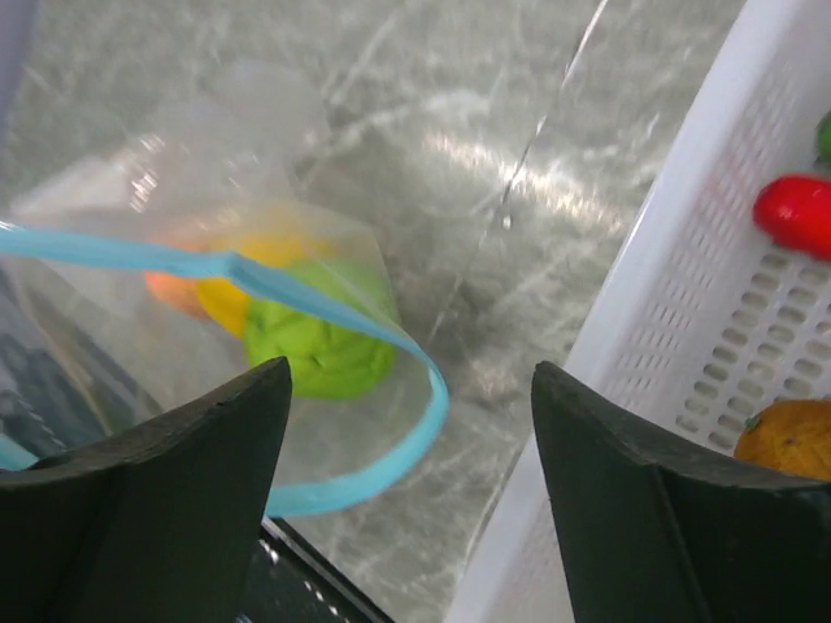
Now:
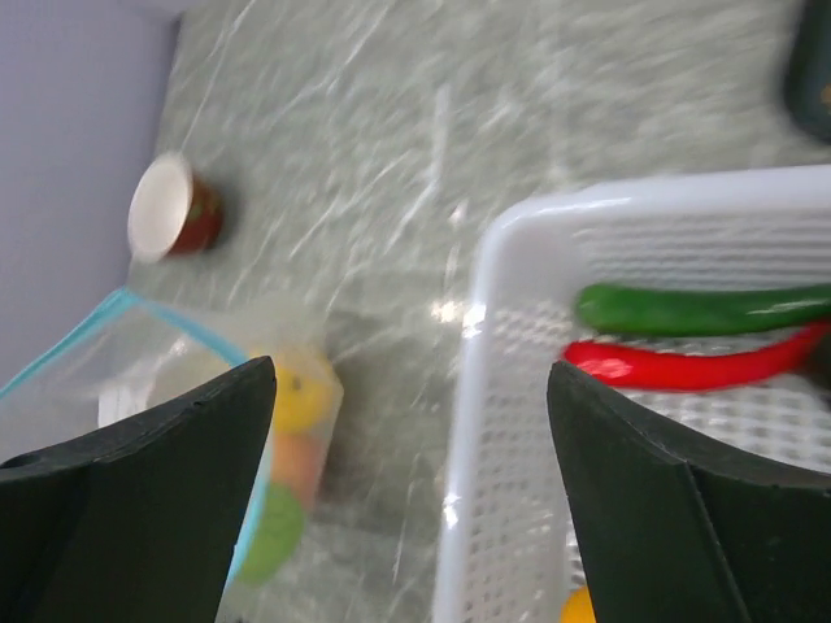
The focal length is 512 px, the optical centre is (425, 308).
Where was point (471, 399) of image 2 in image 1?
[677, 210]
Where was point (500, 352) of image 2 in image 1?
[736, 147]
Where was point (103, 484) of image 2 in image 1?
on the gripper
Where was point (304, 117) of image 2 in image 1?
out of view
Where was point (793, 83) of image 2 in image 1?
out of view
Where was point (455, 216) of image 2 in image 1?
out of view
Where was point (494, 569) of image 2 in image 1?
hidden
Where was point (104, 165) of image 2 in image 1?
out of view
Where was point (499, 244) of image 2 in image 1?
out of view
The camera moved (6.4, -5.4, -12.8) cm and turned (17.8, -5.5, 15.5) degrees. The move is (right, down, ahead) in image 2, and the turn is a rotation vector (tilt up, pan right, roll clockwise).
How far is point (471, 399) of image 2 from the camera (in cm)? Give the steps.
In image 1: (677, 210)
Lens distortion: small
With the camera's turn undone = (677, 210) rotated by (-17.8, 5.5, -15.5) degrees = (716, 296)
Shift in x = 716 - 471 = 245 px
Pixels from centre = 716 - 425 = 291 px
Depth = (focal length * move right - pixels from centre * move ahead) / shift = (512 * 6.4 - 291 * (-12.8)) / 245 = (3276.8 - (-3724.8)) / 245 = 7001.6 / 245 = 28.6 cm
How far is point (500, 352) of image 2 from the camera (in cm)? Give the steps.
In image 1: (736, 147)
Lens distortion: small
With the camera's turn undone = (736, 147) rotated by (-17.8, 5.5, -15.5) degrees = (747, 223)
Shift in x = 747 - 500 = 247 px
Pixels from centre = 747 - 425 = 322 px
Depth = (focal length * move right - pixels from centre * move ahead) / shift = (512 * 6.4 - 322 * (-12.8)) / 247 = (3276.8 - (-4121.6)) / 247 = 7398.4 / 247 = 30.0 cm
